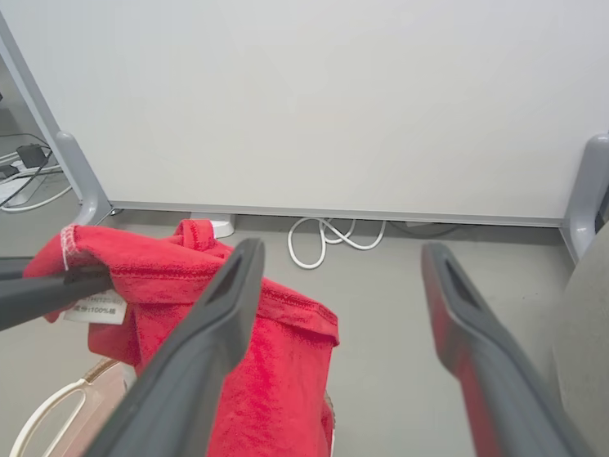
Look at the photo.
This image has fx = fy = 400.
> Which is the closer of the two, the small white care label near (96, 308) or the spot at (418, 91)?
small white care label near (96, 308)
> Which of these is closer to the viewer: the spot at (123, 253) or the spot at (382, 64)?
spot at (123, 253)
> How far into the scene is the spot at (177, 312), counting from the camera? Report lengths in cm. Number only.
18.7
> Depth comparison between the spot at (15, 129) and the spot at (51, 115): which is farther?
spot at (15, 129)
